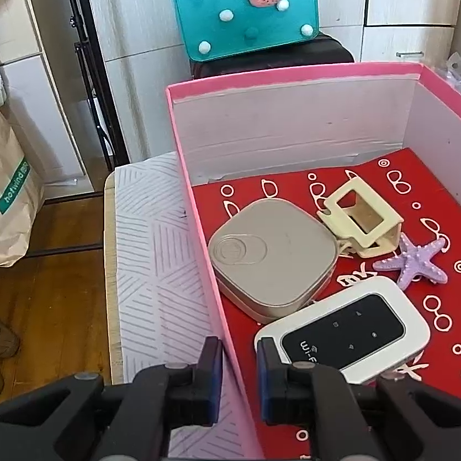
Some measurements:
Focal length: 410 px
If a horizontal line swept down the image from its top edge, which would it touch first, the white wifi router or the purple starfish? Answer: the purple starfish
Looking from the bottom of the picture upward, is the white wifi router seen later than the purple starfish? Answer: no
